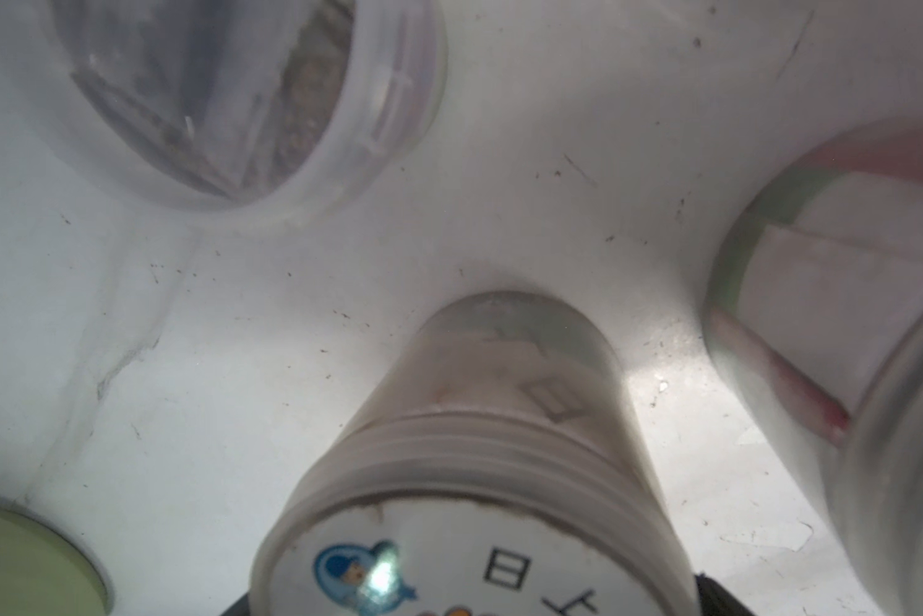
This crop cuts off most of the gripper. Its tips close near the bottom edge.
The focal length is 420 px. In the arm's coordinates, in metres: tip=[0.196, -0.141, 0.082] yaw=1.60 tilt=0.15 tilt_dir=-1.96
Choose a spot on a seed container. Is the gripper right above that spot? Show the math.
Seed container: pixel (472, 608)
Where the gripper would land: (517, 433)
Offset right in the picture ~ 0.000 m
Offset up in the picture ~ 0.023 m (measured parallel to the ground, though from here the point appears below the landing spot)
Picture right, in the arm's axes = (cos(yaw), sin(yaw)) = (cos(1.60), sin(1.60)) = (-0.029, 1.000)
Picture up, in the arm's axes = (-sin(yaw), cos(yaw)) = (-1.000, -0.029)
Move = offset right * picture right + offset up * picture up = 0.000 * (-0.029, 1.000) + 0.023 * (-1.000, -0.029) = (-0.023, -0.001) m
New position = tip + move = (0.196, -0.141) + (-0.023, -0.001) = (0.173, -0.142) m
Length of the move = sqrt((-0.023)**2 + (-0.001)**2) = 0.023 m
Lined up (within 0.02 m)? 0.023 >= 0.02, so no
